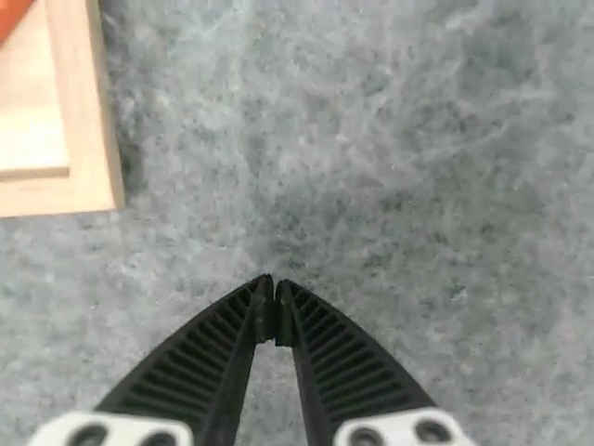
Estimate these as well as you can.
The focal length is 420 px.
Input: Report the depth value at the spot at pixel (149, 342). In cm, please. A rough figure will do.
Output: About 13cm.
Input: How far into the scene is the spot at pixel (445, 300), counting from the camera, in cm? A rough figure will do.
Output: Looks like 14cm.
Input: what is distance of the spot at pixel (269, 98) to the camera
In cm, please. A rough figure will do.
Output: About 12cm from the camera.
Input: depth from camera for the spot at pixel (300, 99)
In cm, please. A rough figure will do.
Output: About 12cm from the camera.
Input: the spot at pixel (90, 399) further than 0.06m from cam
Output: yes
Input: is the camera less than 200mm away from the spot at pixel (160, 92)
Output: yes
